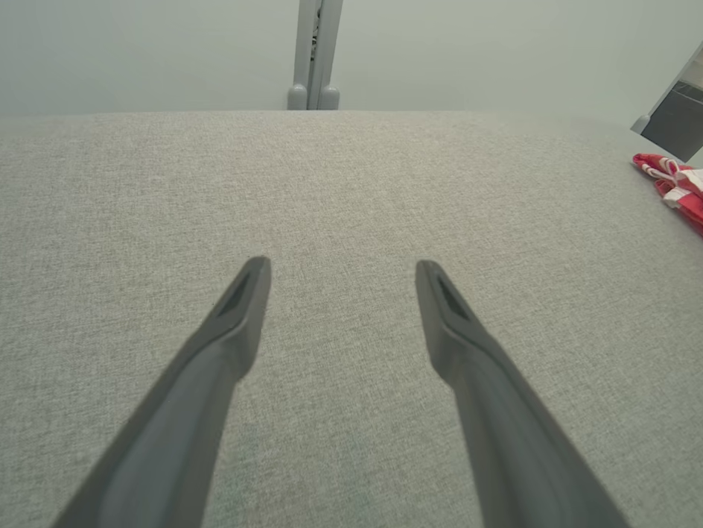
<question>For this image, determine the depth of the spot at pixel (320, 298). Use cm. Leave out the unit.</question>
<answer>21.3</answer>
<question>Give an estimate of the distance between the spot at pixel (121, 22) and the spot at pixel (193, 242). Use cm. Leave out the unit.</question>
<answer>54.3</answer>
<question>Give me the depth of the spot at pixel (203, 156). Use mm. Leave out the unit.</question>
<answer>281</answer>
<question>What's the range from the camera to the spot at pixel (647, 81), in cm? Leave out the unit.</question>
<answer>95.7</answer>
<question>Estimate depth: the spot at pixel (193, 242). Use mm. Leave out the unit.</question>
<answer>221</answer>
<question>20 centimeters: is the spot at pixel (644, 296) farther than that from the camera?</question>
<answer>yes</answer>
